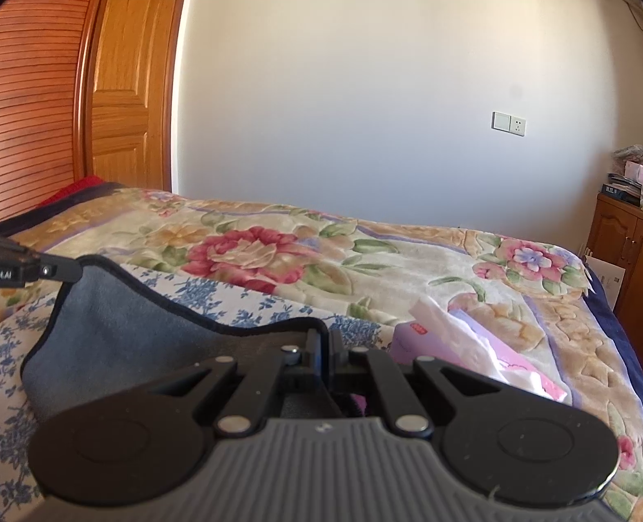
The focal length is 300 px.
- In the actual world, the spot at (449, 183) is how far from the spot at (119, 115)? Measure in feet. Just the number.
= 5.8
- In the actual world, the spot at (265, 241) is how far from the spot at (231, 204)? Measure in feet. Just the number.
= 1.0
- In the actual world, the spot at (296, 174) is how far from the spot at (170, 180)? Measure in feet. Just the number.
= 2.9
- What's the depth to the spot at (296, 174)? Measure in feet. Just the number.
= 5.1
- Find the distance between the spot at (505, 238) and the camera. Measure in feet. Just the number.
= 2.2
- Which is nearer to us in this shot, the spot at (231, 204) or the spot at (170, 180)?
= spot at (231, 204)
